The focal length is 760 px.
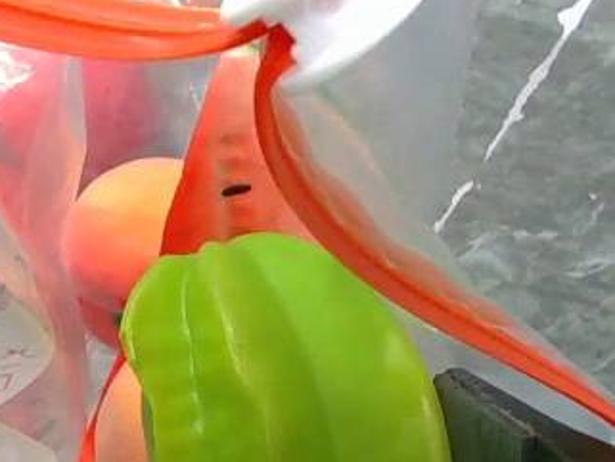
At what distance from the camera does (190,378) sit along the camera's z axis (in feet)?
0.396

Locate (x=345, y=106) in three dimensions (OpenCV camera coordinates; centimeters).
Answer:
(1.8, -5.9, 37.2)

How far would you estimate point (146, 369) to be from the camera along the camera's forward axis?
0.124 metres

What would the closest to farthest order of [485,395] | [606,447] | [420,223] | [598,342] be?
[606,447] < [485,395] < [598,342] < [420,223]

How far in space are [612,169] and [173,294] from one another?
273 mm

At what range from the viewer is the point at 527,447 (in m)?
0.107

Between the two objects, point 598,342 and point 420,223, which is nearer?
point 598,342

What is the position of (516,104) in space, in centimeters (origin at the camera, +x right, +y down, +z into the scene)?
(9.6, -5.8, 36.4)

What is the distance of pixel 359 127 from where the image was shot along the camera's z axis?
36.8cm

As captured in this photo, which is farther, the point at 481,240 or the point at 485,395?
the point at 481,240

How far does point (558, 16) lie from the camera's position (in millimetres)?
381

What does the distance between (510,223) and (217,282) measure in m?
0.242

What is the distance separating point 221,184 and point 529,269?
0.196m

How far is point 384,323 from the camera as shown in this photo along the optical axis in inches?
5.03

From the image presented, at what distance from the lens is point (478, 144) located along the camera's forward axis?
358 millimetres

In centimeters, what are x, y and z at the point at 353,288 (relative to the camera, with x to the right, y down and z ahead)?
(0.8, 1.0, 13.0)

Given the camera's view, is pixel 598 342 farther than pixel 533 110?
No

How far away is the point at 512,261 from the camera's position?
33.6 centimetres

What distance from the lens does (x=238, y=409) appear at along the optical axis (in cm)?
11.6

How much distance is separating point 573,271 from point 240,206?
20.2 cm

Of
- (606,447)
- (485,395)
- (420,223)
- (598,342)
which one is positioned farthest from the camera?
(420,223)

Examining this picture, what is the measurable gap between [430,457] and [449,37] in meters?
0.294
